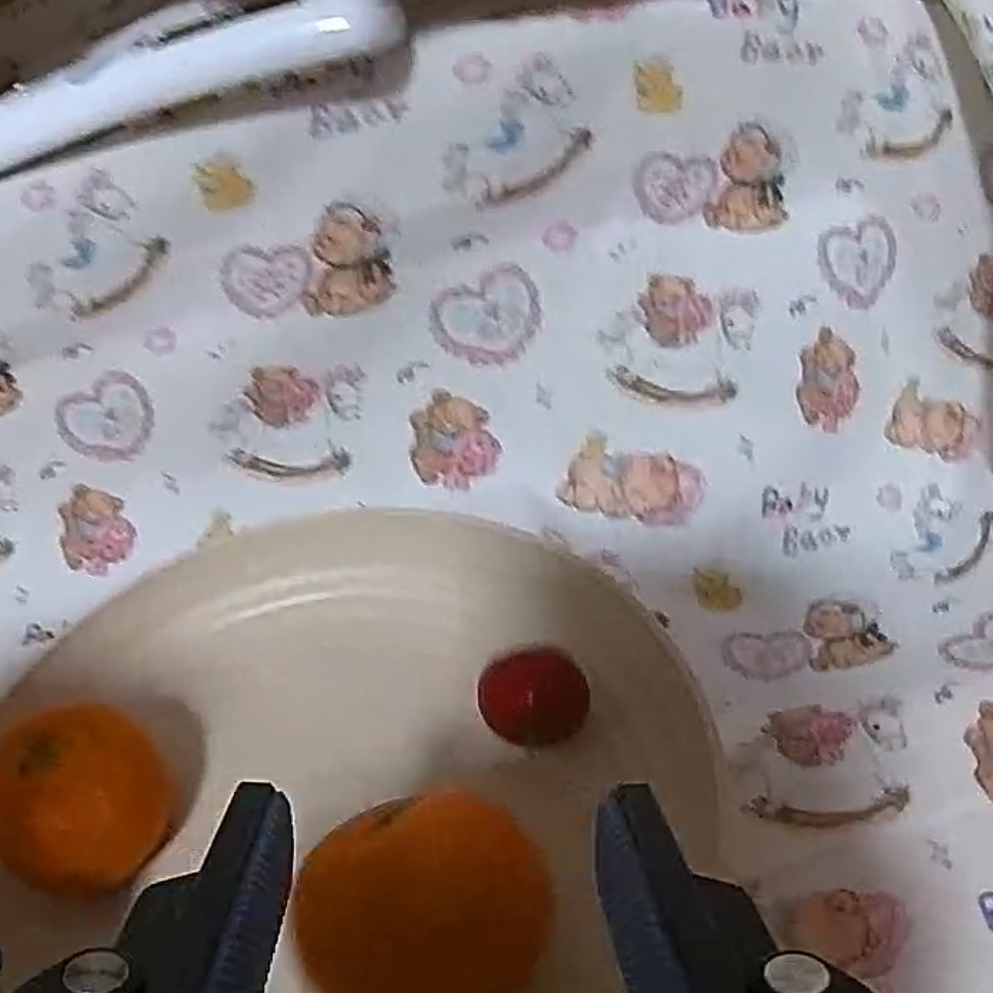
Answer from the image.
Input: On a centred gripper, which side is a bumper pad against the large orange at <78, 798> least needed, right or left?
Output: right
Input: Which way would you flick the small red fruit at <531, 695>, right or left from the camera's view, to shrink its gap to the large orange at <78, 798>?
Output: left
